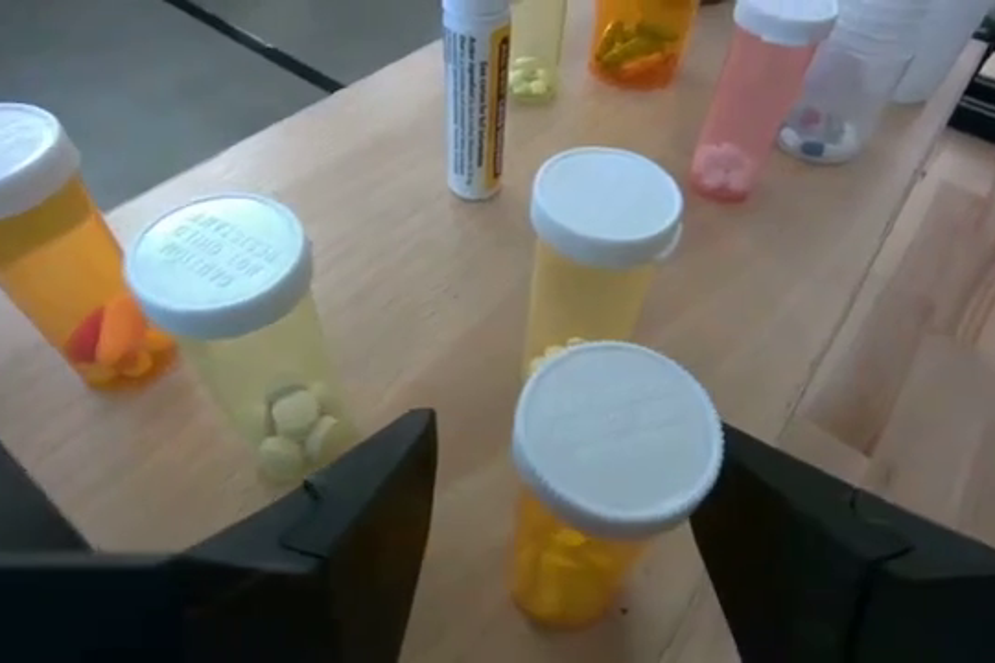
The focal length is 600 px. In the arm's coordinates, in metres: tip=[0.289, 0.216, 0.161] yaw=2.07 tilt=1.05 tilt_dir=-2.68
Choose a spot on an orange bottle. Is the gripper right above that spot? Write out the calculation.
Orange bottle: at (32, 240)
Spot straight below the gripper: (569, 440)
Gap right in the picture ≈ -0.102 m
Gap up in the picture ≈ 0.030 m
Picture right, in the arm's axes = (cos(yaw), sin(yaw)) = (cos(2.07), sin(2.07)) = (-0.479, 0.878)
Picture up, in the arm's axes = (-sin(yaw), cos(yaw)) = (-0.878, -0.479)
Move = gap right * picture right + gap up * picture up = -0.102 * (-0.479, 0.878) + 0.030 * (-0.878, -0.479) = (0.023, -0.104) m
Goal = tip + move = (0.289, 0.216) + (0.023, -0.104) = (0.312, 0.112) m
Length of the move = sqrt(0.023^2 + (-0.104)^2) = 0.107 m
Lined up (within 0.02 m)? 0.107 >= 0.02, so no
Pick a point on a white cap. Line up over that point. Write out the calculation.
White cap: at (612, 452)
Spot straight below the gripper: (569, 440)
Gap right in the picture ≈ 0.001 m
Gap up in the picture ≈ -0.020 m
Picture right, in the arm's axes = (cos(yaw), sin(yaw)) = (cos(2.07), sin(2.07)) = (-0.479, 0.878)
Picture up, in the arm's axes = (-sin(yaw), cos(yaw)) = (-0.878, -0.479)
Move = gap right * picture right + gap up * picture up = 0.001 * (-0.479, 0.878) + (-0.020) * (-0.878, -0.479) = (0.017, 0.010) m
Goal = tip + move = (0.289, 0.216) + (0.017, 0.010) = (0.306, 0.226) m
Length of the move = sqrt(0.017^2 + 0.010^2) = 0.01972 m
Lined up before the move (within 0.02 m)? 0.01972 < 0.02, so yes
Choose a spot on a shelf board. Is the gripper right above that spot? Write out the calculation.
Shelf board: at (382, 277)
Spot straight below the gripper: (569, 440)
Gap right in the picture ≈ -0.047 m
Gap up in the picture ≈ 0.070 m
Picture right, in the arm's axes = (cos(yaw), sin(yaw)) = (cos(2.07), sin(2.07)) = (-0.479, 0.878)
Picture up, in the arm's axes = (-sin(yaw), cos(yaw)) = (-0.878, -0.479)
Move = gap right * picture right + gap up * picture up = -0.047 * (-0.479, 0.878) + 0.070 * (-0.878, -0.479) = (-0.039, -0.075) m
Goal = tip + move = (0.289, 0.216) + (-0.039, -0.075) = (0.250, 0.141) m
Length of the move = sqrt((-0.039)^2 + (-0.075)^2) = 0.085 m
Lined up (within 0.02 m)? 0.085 >= 0.02, so no
